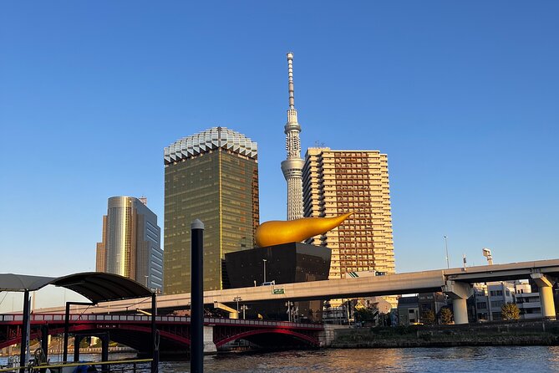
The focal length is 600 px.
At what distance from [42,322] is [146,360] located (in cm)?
4601

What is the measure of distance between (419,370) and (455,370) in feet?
12.2

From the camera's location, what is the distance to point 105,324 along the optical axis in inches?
3054

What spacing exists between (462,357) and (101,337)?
4536 cm

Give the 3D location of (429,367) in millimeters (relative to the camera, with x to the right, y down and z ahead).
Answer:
(14862, 17876, 58938)

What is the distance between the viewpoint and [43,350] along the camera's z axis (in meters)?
35.2

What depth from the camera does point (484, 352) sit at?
249 feet

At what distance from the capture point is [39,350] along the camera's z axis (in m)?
33.6

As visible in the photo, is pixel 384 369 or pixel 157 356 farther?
pixel 384 369

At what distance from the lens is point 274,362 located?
7544 centimetres

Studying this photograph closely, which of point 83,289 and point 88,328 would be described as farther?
point 88,328

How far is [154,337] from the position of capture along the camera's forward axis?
1296 inches

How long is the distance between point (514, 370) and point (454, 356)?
19913mm

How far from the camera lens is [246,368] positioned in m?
66.1

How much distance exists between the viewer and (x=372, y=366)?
62281mm

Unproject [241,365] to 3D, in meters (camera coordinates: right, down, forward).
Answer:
(-4.53, 21.50, 71.88)

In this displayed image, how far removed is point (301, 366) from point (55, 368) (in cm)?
3833

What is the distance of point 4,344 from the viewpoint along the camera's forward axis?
220ft

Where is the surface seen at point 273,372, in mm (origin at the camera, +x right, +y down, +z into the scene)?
(-582, 18508, 59375)

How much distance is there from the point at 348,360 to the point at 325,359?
4.54 m

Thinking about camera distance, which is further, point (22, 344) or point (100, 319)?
point (100, 319)

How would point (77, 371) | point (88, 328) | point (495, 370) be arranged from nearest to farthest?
point (77, 371) → point (495, 370) → point (88, 328)

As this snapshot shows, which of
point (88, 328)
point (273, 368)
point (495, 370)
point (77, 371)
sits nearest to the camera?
point (77, 371)
